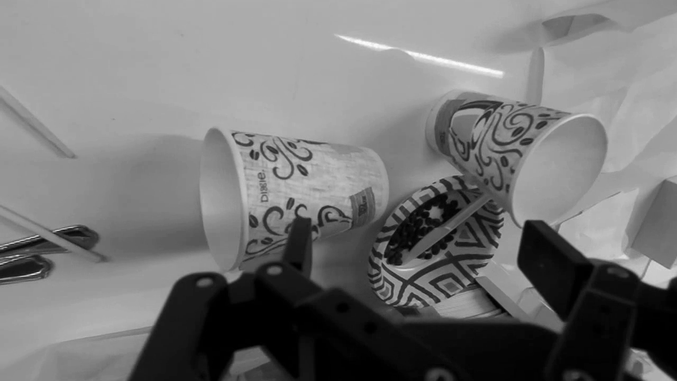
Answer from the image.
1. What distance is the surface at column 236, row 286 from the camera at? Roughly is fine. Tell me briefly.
It's about 115 millimetres away.
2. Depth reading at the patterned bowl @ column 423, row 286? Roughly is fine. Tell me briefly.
About 410 millimetres from the camera.
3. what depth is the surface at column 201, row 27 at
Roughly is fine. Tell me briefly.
Somewhere near 232 millimetres.
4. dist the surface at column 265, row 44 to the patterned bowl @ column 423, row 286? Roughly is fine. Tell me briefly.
I'd say 285 millimetres.
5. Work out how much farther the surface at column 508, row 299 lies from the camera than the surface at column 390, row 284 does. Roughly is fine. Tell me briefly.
Something like 79 millimetres.
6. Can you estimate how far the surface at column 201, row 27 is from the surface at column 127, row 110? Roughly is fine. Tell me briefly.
roughly 68 millimetres
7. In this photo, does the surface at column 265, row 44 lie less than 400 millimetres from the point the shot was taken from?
yes
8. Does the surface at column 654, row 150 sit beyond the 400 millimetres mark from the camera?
yes
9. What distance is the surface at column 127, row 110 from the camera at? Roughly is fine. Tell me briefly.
Close to 236 millimetres.
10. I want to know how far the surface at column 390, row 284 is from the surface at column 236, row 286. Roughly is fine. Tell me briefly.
Around 286 millimetres, point to point.
